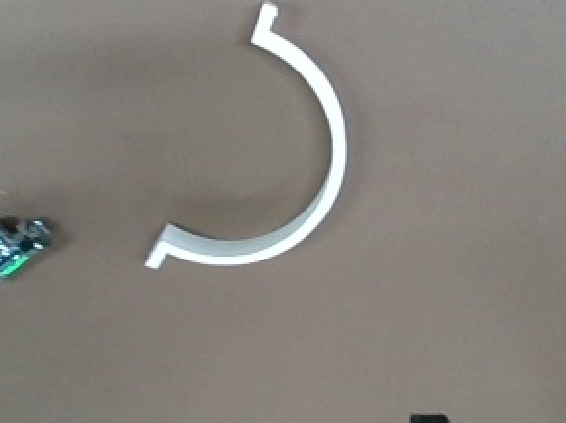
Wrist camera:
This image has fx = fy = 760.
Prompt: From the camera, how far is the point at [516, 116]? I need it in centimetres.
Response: 48.7 cm

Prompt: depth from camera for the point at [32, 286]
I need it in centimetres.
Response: 54.5 cm

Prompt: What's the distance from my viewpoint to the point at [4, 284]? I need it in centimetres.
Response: 54.6 cm

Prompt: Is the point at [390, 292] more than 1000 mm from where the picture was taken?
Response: no

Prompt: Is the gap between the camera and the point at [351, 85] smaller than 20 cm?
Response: no

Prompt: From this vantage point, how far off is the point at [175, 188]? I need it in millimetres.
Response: 514 mm

